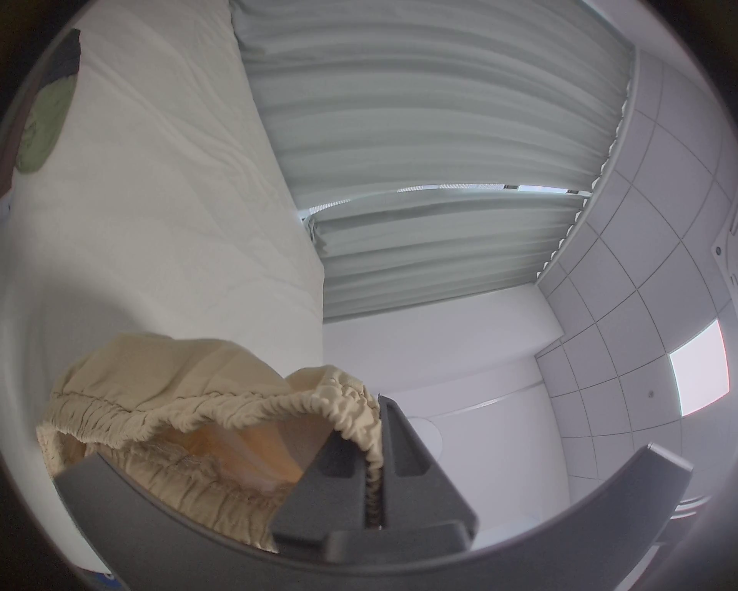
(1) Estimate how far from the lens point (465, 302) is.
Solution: ~87.2 inches
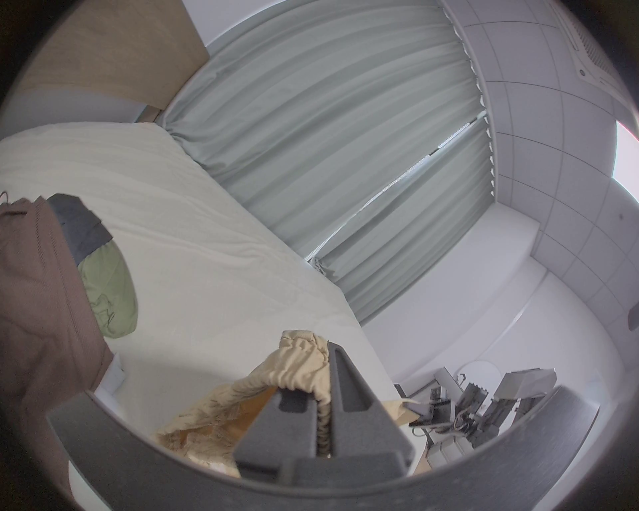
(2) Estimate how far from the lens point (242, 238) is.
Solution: ~28.0 inches
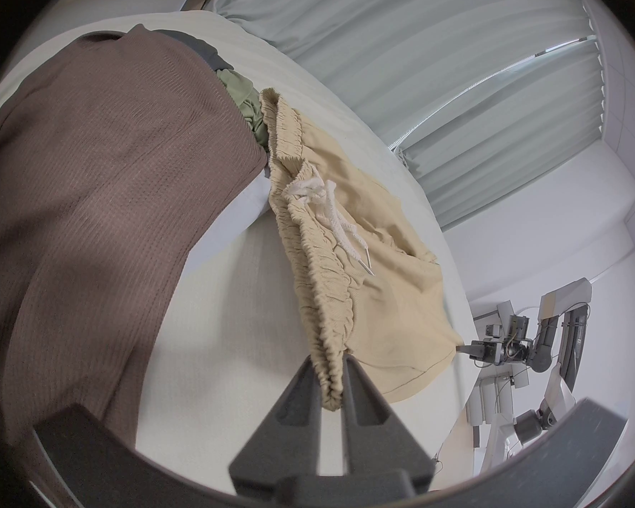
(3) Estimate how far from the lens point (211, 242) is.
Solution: ~4.7 inches
